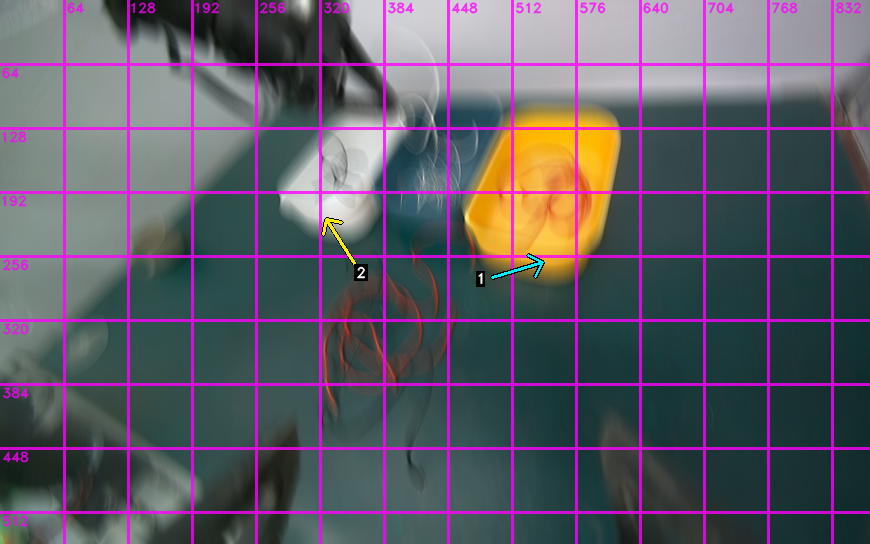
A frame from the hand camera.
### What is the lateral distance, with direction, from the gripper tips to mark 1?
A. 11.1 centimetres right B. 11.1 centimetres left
A. 11.1 centimetres right

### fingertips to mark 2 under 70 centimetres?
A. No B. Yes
B. Yes

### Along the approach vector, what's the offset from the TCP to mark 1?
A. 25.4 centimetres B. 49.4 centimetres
A. 25.4 centimetres

